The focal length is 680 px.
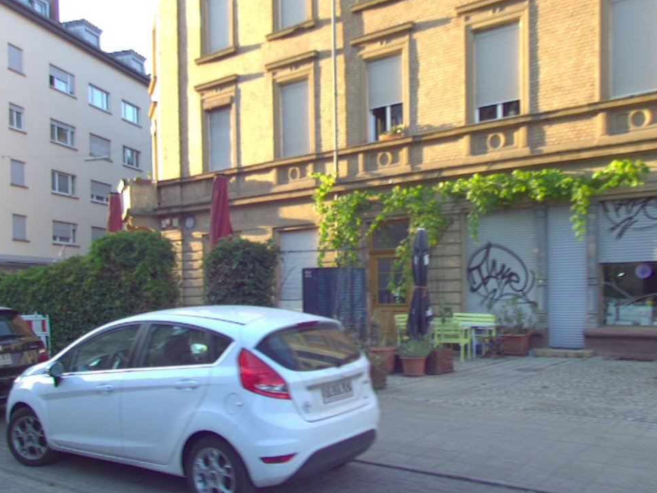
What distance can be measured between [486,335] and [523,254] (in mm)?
1947

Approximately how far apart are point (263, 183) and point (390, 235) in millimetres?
3953

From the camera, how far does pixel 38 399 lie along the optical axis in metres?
5.90

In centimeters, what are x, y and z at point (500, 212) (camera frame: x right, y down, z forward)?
(389, -72, 1584)

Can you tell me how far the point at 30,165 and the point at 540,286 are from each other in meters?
29.4

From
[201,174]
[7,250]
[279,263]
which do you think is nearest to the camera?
[279,263]

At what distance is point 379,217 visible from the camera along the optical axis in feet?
54.7

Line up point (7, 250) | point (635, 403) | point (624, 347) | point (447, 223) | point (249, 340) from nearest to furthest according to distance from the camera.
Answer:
1. point (249, 340)
2. point (635, 403)
3. point (624, 347)
4. point (447, 223)
5. point (7, 250)

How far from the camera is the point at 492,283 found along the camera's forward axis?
624 inches

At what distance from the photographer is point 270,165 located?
63.6 ft

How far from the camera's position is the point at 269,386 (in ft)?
15.1

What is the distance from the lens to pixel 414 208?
16759mm

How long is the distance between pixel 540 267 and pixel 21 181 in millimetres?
28840

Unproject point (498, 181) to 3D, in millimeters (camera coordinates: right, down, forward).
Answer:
(3737, -1362, 15471)

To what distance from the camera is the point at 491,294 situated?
52.2 feet

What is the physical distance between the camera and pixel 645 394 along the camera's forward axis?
9.26 meters

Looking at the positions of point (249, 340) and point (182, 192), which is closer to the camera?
point (249, 340)

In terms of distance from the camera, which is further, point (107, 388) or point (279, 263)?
point (279, 263)

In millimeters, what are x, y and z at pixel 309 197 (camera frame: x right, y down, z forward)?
(-536, -1279, 18638)

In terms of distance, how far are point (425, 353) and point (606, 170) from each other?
18.9 feet

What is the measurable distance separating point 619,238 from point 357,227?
612 cm

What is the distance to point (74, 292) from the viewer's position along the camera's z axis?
13087mm

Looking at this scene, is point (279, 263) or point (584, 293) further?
point (584, 293)
